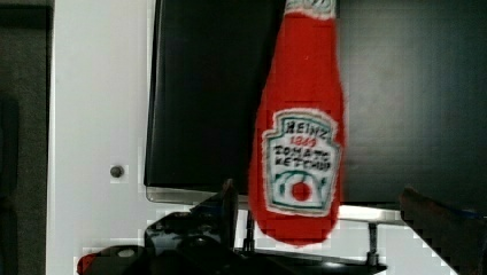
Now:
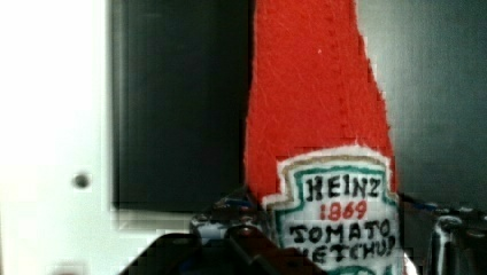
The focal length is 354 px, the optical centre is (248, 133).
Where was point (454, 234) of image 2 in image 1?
on the gripper
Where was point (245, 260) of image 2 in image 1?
on the gripper
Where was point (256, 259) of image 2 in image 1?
on the gripper
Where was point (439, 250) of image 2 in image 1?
on the gripper
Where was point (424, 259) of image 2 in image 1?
on the gripper
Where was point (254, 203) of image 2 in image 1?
on the gripper
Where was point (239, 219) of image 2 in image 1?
on the gripper
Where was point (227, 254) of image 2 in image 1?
on the gripper
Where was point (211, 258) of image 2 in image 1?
on the gripper
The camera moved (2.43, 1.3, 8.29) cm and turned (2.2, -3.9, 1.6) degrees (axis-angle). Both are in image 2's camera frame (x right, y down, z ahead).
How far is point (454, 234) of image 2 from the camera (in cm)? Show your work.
Match in image 1: it moves with the camera, so can't triangulate
Depth by eye ≈ 11.3 cm
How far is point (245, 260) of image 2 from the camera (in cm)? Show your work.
Match in image 1: it moves with the camera, so can't triangulate
Depth by eye ≈ 9.3 cm
